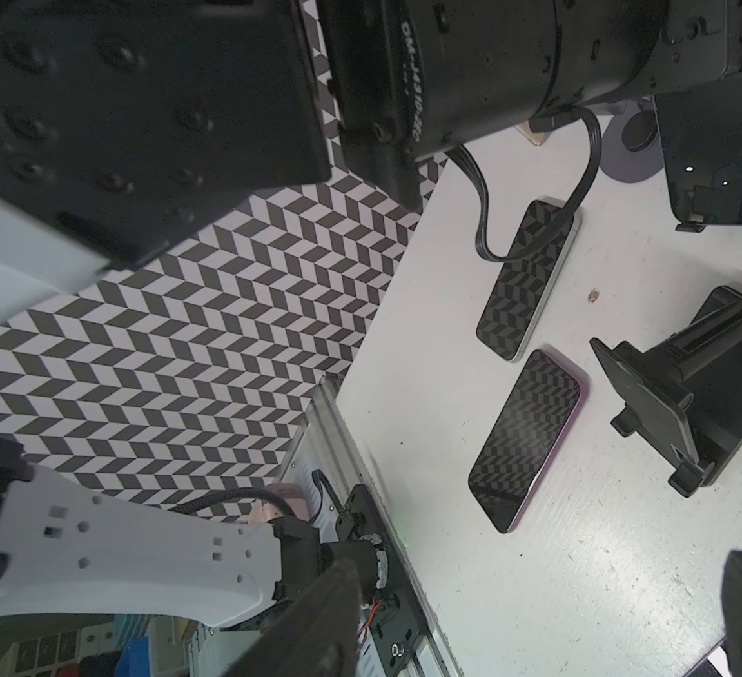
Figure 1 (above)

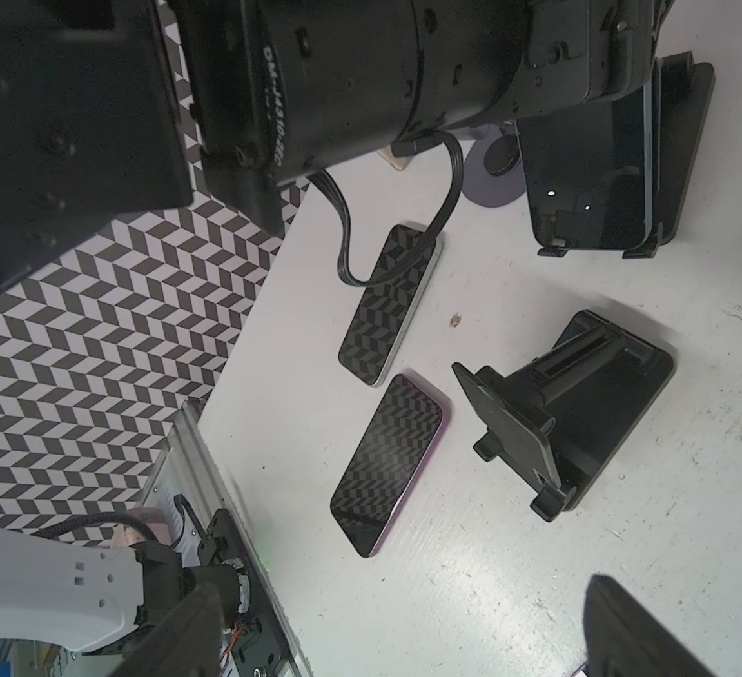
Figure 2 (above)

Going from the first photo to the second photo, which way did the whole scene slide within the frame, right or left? Left
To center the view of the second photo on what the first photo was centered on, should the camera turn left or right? Left
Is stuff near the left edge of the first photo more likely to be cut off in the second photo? Yes
